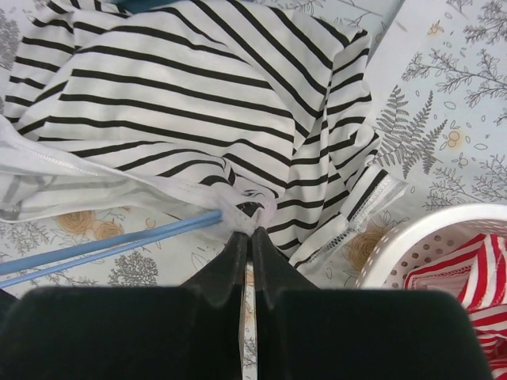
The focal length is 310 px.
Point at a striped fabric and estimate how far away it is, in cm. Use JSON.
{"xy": [182, 108], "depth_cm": 25.2}
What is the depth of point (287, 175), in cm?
26.0
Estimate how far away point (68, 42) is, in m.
0.26
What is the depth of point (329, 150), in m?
0.25
